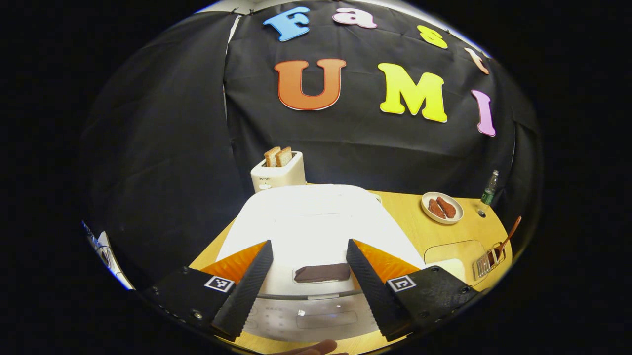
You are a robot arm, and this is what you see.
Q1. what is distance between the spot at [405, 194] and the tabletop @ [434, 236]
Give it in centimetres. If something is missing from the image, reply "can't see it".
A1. 26.1 centimetres.

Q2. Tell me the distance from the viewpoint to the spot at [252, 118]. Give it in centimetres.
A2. 63.1 centimetres.

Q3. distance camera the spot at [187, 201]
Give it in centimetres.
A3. 54.6 centimetres.

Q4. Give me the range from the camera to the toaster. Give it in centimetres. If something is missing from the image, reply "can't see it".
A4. 41.4 centimetres.

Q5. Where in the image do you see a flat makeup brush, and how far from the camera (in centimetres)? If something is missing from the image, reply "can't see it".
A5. can't see it

